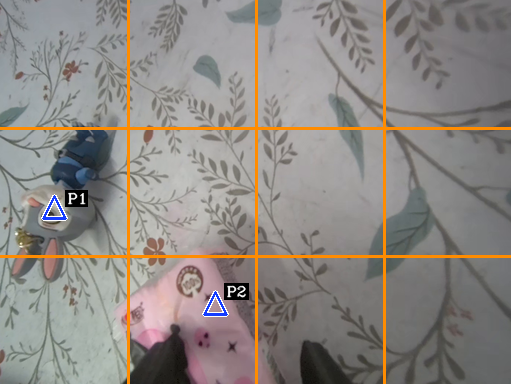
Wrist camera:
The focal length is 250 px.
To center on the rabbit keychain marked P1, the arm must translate left.
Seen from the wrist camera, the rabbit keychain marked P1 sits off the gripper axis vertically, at 3.7 centimeters up.
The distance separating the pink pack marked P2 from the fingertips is 2.4 centimeters.
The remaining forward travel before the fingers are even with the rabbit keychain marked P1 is 4.8 centimeters.
